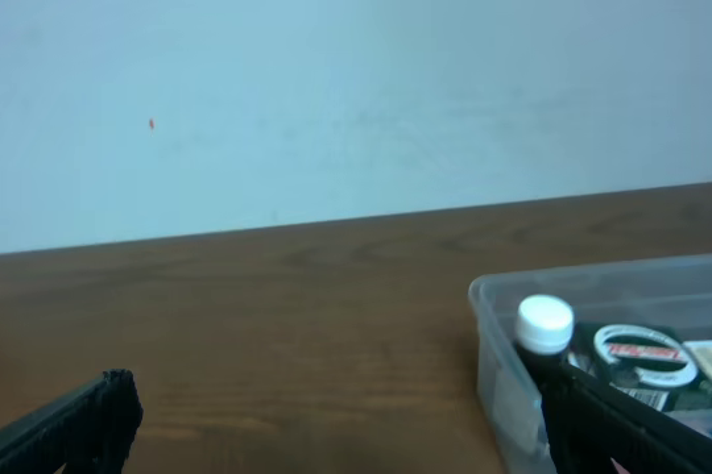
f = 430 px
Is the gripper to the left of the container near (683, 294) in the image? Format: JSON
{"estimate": true}
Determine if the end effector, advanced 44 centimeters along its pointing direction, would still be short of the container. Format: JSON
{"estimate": false}
